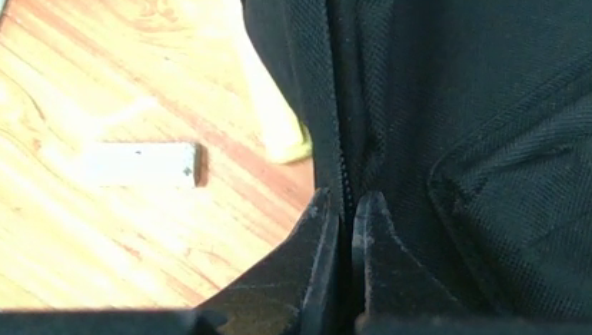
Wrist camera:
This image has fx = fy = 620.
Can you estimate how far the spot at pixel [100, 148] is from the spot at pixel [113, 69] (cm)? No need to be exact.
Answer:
4 cm
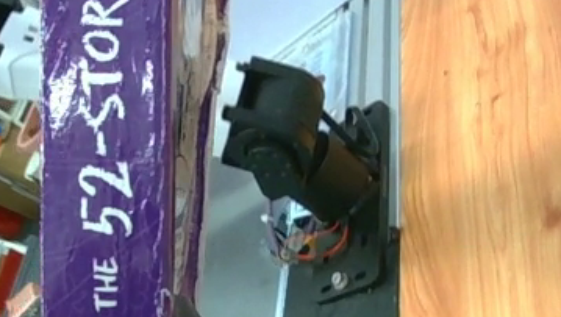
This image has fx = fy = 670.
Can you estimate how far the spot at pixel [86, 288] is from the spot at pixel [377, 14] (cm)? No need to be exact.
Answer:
71 cm
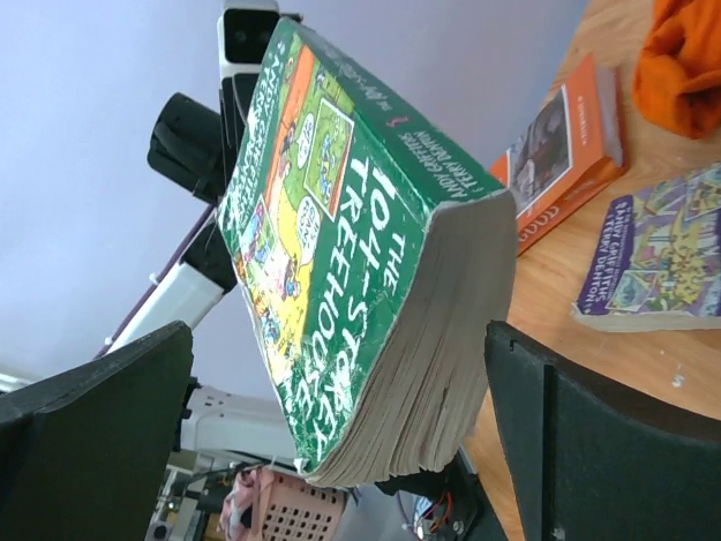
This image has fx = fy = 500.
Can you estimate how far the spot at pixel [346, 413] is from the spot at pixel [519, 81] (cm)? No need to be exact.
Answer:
77 cm
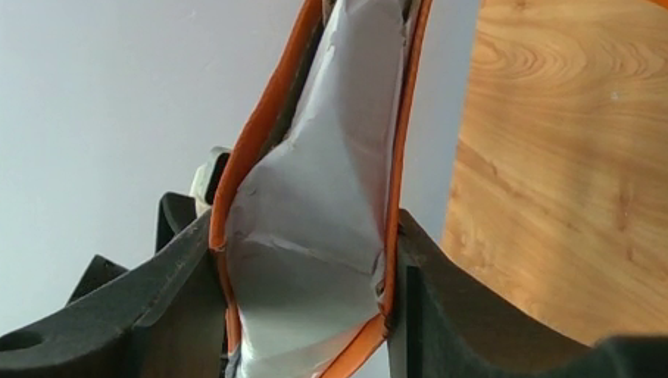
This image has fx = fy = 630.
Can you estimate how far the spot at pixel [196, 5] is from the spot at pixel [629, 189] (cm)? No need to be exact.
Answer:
49 cm
